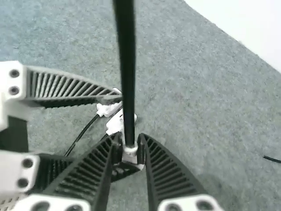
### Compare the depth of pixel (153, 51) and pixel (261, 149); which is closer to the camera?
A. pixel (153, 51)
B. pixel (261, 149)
B.

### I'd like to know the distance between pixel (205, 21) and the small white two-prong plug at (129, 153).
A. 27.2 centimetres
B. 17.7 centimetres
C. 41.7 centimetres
C.

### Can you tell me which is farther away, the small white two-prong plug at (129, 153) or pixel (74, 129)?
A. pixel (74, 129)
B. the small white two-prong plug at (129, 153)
A.

